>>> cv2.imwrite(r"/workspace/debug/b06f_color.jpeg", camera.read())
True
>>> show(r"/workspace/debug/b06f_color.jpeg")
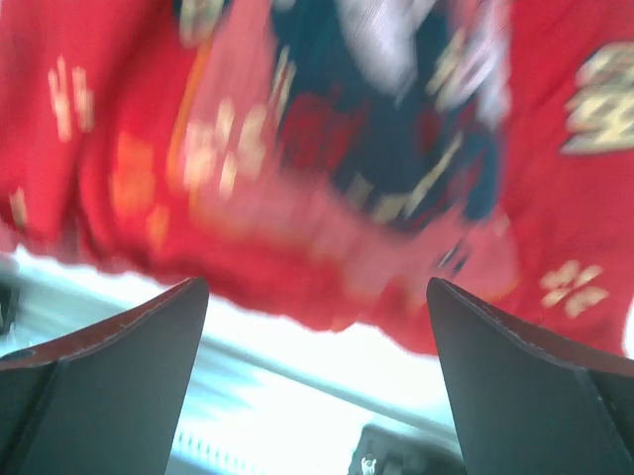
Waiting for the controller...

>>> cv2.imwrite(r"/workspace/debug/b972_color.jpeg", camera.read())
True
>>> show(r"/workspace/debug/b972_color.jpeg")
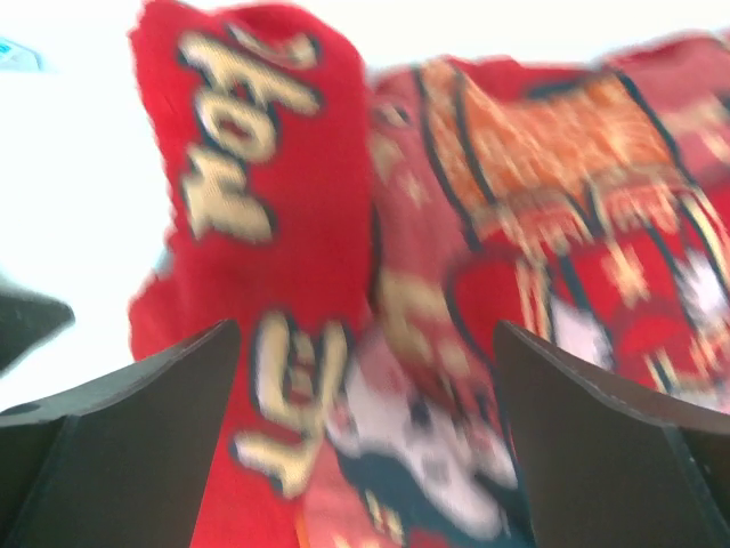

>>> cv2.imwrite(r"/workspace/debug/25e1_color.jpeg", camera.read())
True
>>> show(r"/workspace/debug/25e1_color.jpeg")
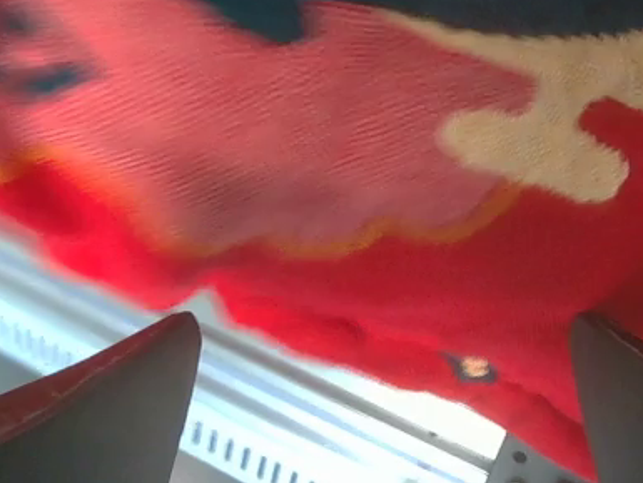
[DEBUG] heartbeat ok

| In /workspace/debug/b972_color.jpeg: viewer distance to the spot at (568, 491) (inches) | 3.7 |
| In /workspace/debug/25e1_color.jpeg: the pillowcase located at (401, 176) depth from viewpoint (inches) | 4.7 |
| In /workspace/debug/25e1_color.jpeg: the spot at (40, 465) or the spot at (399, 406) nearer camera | spot at (40, 465) |
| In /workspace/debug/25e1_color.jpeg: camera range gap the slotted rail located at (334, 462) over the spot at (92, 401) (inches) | 9.5 |
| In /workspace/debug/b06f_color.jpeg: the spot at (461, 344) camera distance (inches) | 4.5 |
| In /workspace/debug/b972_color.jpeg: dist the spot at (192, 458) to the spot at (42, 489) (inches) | 2.1 |
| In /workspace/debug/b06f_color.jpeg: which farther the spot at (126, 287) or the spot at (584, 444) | spot at (126, 287) |
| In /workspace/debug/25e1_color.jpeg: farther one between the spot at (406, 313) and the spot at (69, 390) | spot at (406, 313) |
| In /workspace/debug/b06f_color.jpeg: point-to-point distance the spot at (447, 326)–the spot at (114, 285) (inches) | 15.0 |
